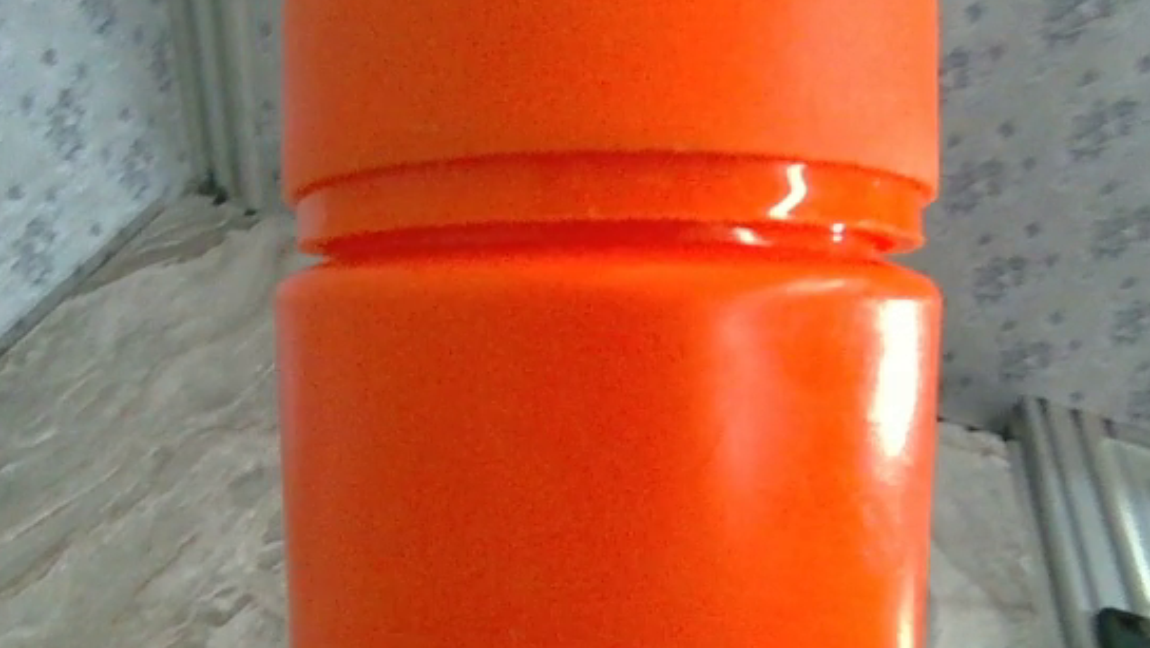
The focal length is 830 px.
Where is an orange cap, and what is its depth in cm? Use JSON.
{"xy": [644, 41], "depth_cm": 4.5}
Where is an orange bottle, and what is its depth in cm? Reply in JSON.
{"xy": [610, 353], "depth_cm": 4.6}
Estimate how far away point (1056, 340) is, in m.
0.679
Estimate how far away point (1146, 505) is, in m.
0.648
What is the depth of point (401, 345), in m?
0.049
